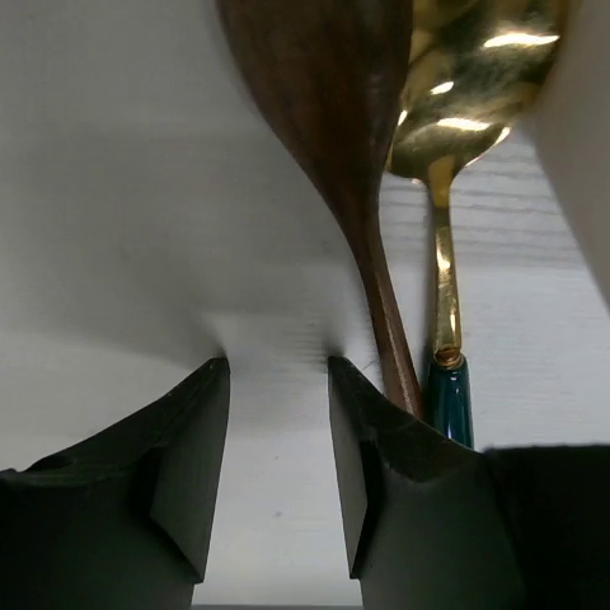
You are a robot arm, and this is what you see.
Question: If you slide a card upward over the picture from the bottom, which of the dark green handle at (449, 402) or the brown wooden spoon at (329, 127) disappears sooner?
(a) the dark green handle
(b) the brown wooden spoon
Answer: a

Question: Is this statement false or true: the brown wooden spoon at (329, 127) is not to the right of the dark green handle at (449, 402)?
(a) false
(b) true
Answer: b

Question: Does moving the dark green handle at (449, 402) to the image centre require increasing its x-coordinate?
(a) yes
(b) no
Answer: b

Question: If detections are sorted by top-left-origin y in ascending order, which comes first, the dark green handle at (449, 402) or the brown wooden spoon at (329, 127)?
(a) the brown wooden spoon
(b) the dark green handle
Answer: a

